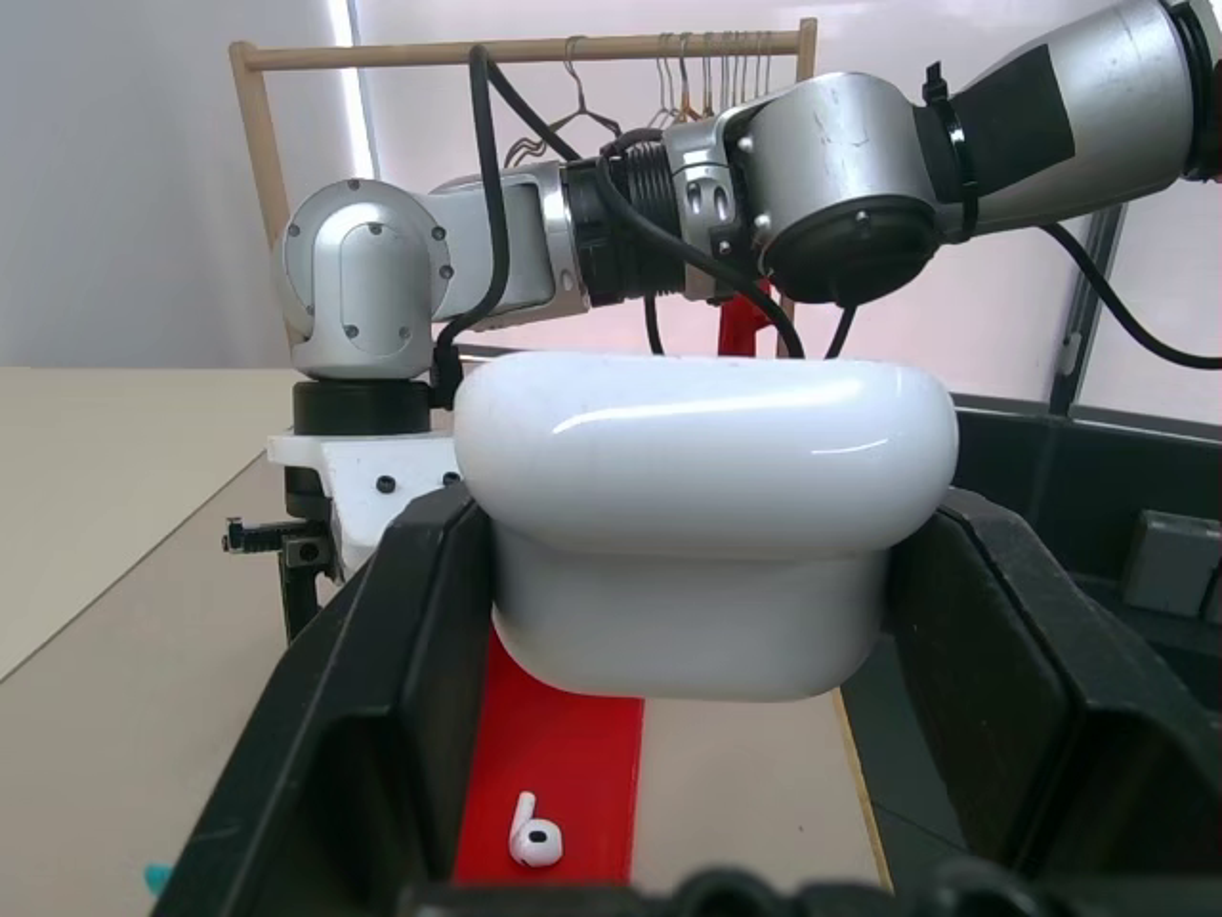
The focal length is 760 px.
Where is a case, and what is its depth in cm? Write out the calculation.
Position in the image: (707, 497)
Opposite edges: (493, 522), (911, 533)
Size in the image = sqrt((911 - 493)^2 + (533 - 522)^2) = 418 px
Actual size ≈ 4.5 cm
Distance = focal length * actual size / size in the image = 760 * 4.5 / 418 = 8.2 cm
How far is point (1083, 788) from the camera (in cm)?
6.2
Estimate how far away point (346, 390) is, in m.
0.27
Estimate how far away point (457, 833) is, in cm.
7.3
